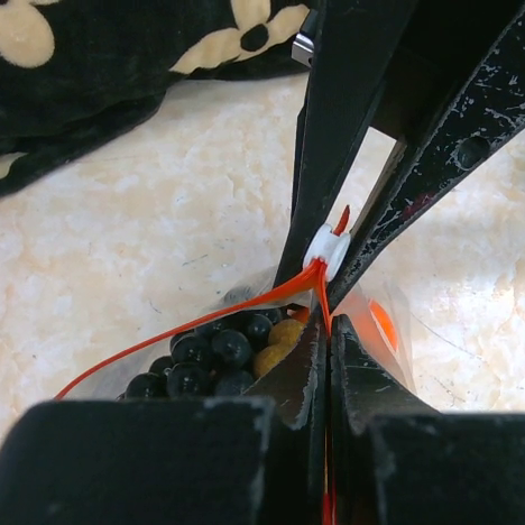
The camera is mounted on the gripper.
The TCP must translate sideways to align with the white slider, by 0.1 centimetres left.
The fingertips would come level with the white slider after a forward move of 0.8 centimetres.
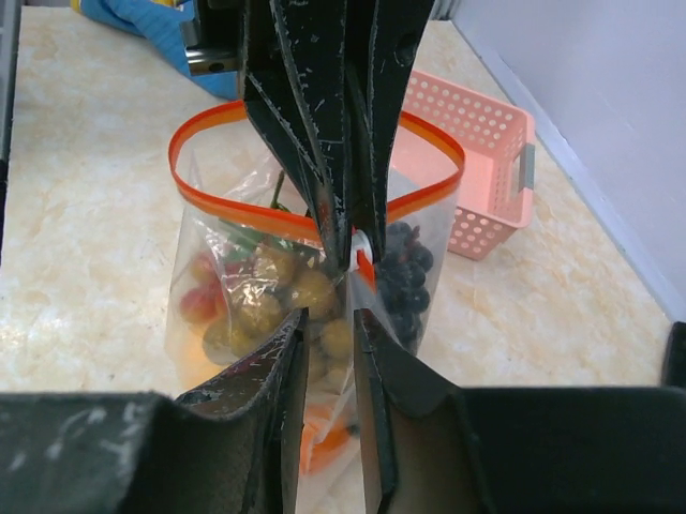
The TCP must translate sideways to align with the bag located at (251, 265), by 3.9 centimetres left.
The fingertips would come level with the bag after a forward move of 4.5 centimetres.
